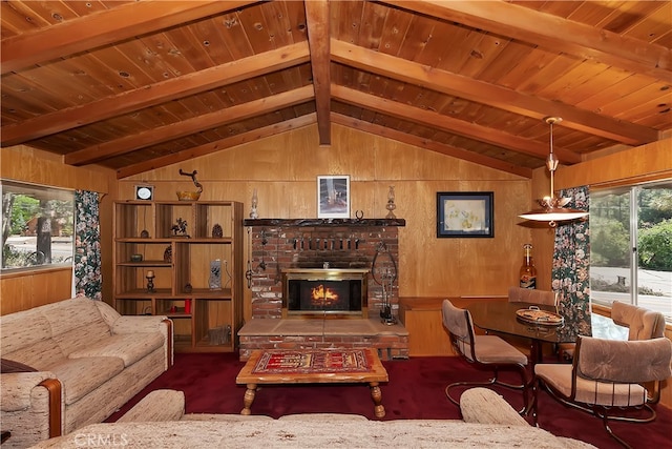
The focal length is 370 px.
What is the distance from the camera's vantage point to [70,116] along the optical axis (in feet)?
9.72

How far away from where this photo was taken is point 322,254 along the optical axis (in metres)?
4.94

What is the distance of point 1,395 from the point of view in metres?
2.26

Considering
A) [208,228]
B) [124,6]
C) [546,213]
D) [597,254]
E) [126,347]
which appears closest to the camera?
[124,6]

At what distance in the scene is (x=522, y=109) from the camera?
9.66 feet

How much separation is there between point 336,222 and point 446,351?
205 centimetres

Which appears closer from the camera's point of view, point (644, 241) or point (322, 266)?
point (644, 241)

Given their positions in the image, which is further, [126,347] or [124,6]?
[126,347]

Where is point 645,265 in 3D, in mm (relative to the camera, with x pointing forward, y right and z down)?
(3492, 2915, 386)

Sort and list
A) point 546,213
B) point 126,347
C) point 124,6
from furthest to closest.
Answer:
point 126,347
point 546,213
point 124,6

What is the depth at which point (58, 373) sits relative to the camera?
2.81 m

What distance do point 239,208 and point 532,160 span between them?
3813 millimetres

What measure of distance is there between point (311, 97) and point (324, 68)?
958 millimetres

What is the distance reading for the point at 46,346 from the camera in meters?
3.10

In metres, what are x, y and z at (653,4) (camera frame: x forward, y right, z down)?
(1.77, 1.52, -1.05)

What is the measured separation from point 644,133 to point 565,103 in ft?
2.50

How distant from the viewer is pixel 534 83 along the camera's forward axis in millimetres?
2748

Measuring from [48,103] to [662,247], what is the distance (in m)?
5.27

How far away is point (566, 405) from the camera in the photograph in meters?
3.15

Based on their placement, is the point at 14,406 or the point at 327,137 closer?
the point at 14,406

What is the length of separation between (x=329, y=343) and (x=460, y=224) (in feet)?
7.87

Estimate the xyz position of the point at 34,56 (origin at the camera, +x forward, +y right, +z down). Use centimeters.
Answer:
(202, -165, -92)

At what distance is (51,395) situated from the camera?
2.35m
